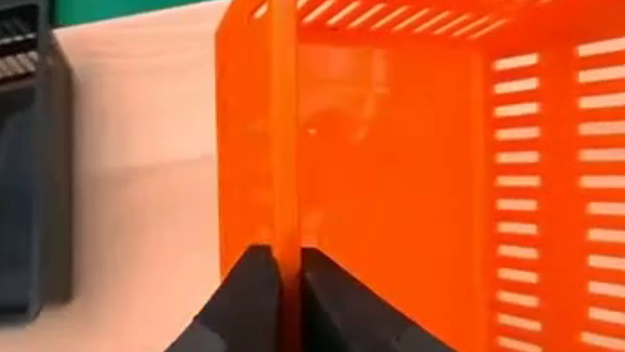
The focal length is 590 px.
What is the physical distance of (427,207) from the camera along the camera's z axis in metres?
0.184

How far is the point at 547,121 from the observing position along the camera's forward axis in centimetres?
17.8

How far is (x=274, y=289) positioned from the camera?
0.281 ft

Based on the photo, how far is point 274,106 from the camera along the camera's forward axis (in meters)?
0.100

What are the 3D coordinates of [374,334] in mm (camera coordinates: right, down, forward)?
(7, 19, 72)

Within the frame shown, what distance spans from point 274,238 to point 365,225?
0.078 meters

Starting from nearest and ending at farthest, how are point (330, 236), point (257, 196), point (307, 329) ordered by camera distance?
point (307, 329)
point (257, 196)
point (330, 236)

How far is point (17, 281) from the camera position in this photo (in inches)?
11.26

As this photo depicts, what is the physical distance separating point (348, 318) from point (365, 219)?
0.099 m

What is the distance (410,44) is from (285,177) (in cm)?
9.8

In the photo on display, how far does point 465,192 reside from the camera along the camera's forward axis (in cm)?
19.0

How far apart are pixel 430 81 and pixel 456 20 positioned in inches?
0.78

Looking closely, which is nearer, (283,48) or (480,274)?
(283,48)

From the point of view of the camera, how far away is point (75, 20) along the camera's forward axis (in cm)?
50.4

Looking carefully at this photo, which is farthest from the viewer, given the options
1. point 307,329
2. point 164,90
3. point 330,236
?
point 164,90

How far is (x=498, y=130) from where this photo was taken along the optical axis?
0.192 meters

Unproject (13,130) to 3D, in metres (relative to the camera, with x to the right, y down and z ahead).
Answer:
(-0.167, -0.026, 0.311)

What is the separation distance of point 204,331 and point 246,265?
2.4 centimetres

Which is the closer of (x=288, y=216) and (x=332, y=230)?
(x=288, y=216)

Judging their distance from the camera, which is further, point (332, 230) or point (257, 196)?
point (332, 230)

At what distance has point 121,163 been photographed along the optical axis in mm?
298

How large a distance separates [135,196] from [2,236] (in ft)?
0.255

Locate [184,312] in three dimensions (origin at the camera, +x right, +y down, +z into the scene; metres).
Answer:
(-0.060, 0.064, 0.271)
